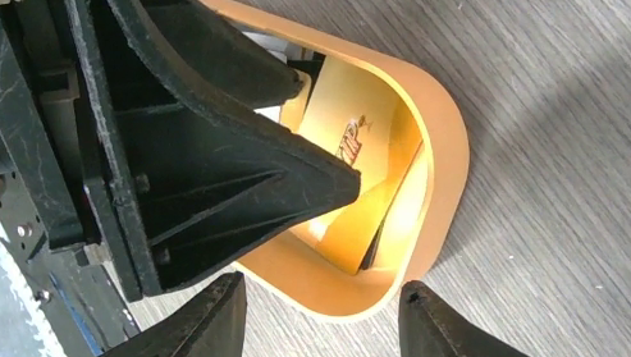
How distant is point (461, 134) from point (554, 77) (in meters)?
0.037

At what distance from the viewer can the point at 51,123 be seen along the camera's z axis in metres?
0.146

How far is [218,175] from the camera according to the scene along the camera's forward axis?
165mm

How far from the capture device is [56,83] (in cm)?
14.6

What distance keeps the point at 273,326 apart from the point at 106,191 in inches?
7.00

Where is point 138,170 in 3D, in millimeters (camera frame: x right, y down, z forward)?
(-48, -2, 153)

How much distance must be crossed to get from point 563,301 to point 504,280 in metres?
0.023

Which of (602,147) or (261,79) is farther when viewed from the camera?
(261,79)

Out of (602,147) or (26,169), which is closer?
(26,169)

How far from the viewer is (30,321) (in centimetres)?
46.4

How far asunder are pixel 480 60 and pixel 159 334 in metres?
0.156

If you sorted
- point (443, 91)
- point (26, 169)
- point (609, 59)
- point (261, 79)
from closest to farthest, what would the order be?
point (26, 169)
point (609, 59)
point (443, 91)
point (261, 79)

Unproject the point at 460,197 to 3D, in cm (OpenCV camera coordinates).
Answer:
(5.6, 0.8, 21.3)

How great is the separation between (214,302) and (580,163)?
0.454ft

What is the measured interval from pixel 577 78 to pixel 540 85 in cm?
1.2

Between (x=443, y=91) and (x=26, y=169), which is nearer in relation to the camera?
(x=26, y=169)

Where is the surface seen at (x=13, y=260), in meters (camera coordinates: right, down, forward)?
(-0.250, 0.068, 0.460)

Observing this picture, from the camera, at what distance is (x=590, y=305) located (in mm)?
195

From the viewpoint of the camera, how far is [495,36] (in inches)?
7.93

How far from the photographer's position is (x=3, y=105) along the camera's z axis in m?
0.135

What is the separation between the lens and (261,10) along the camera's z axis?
0.263m

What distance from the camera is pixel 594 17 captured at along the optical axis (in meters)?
0.181

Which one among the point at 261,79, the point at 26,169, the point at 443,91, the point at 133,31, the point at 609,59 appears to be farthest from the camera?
the point at 261,79
